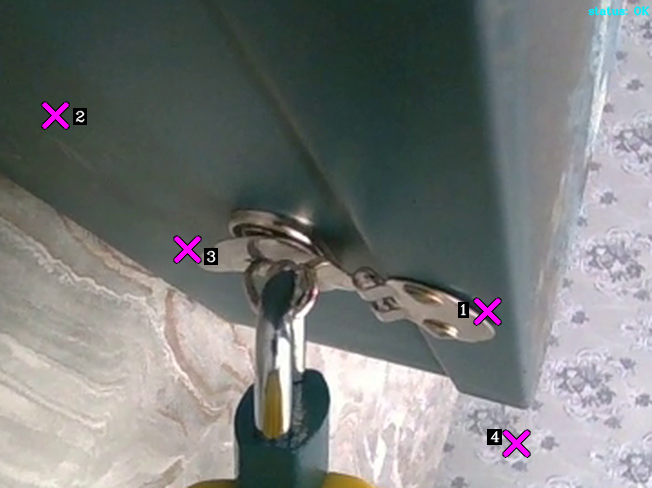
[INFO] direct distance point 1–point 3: 46 mm
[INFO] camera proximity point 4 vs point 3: point 3
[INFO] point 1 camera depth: 92 mm
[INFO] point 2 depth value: 75 mm
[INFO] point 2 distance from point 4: 641 mm
